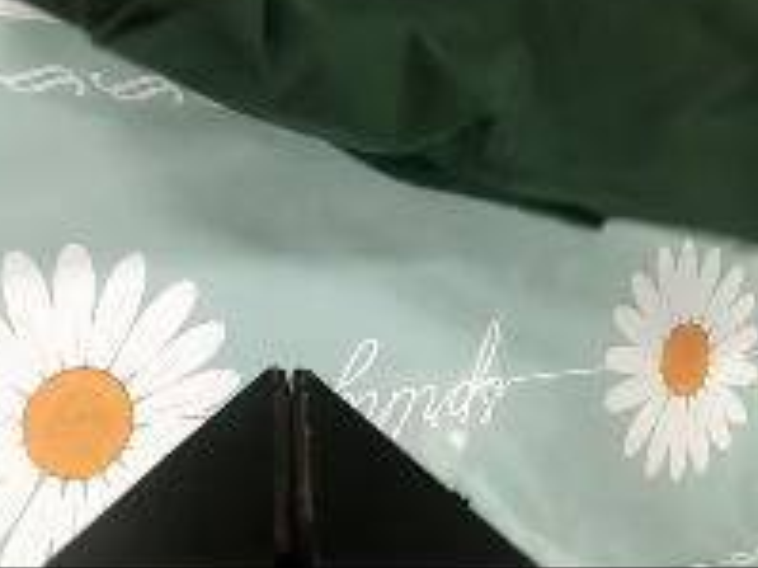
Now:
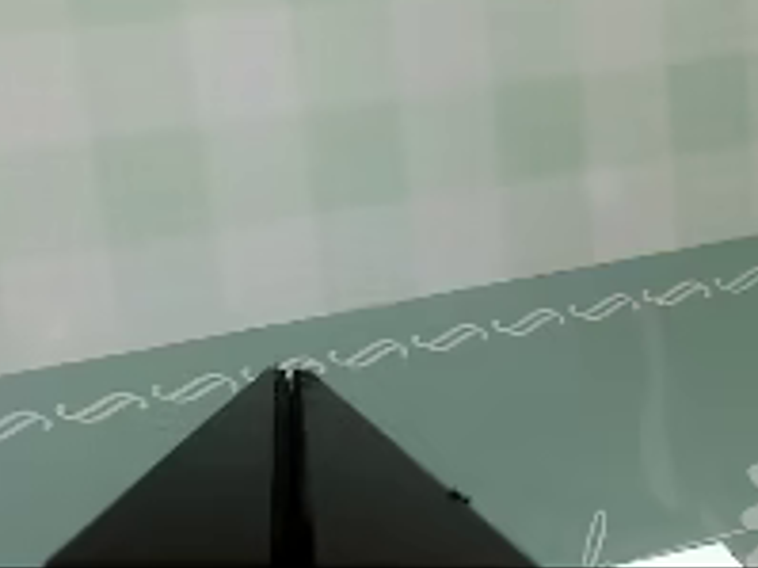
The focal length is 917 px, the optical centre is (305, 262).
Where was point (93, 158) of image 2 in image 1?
out of view
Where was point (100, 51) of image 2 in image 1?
out of view
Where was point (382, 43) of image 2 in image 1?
out of view
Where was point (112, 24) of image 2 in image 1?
out of view
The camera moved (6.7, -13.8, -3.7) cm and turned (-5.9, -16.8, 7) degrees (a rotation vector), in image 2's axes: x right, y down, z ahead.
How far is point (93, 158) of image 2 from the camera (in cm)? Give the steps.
Match in image 1: out of view, so can't triangulate
Depth by eye ~ 32.8 cm
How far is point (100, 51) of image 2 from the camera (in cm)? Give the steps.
Match in image 1: out of view, so can't triangulate
Depth by eye ~ 32.5 cm
